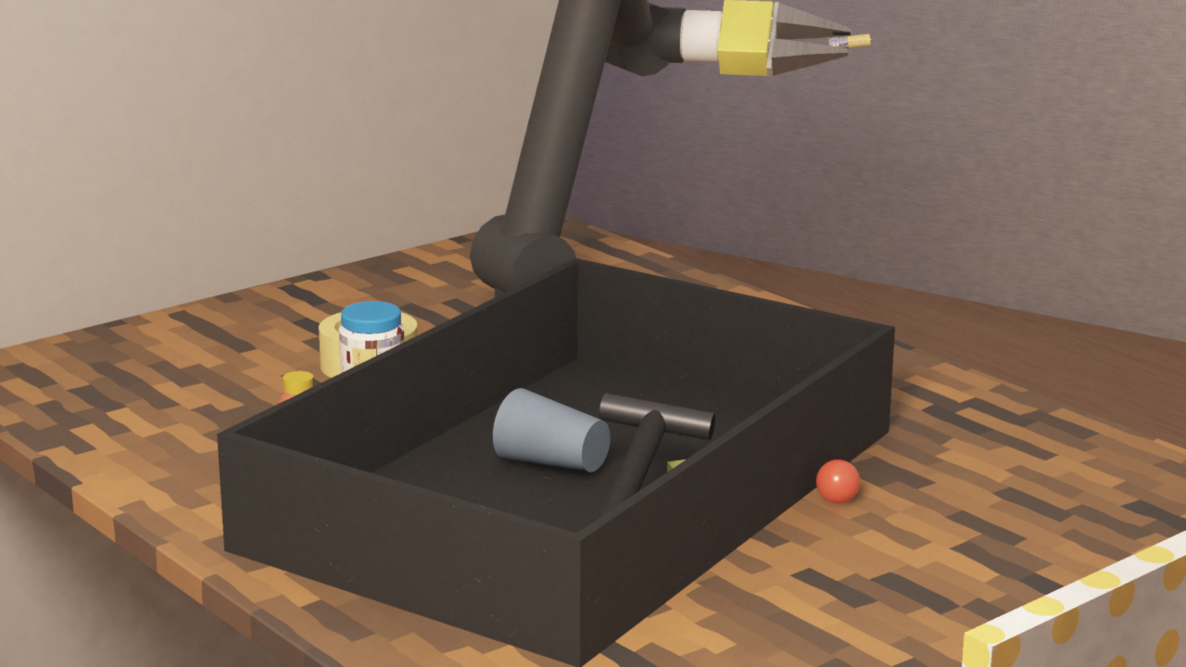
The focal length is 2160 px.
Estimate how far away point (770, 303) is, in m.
2.320
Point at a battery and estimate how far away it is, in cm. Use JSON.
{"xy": [851, 41], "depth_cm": 263.8}
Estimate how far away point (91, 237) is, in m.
2.551
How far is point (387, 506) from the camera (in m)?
1.895
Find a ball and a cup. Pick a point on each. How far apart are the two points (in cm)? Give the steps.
Ball: pixel (838, 481), depth: about 210.8 cm
Cup: pixel (548, 434), depth: about 215.3 cm
Gap across the image: about 28.7 cm
Depth gap = 215.3 - 210.8 = 4.5 cm
Straight-line distance = sqrt(gap across the image^2 + depth gap^2) = sqrt(28.7^2 + 4.5^2) = 29.1 cm
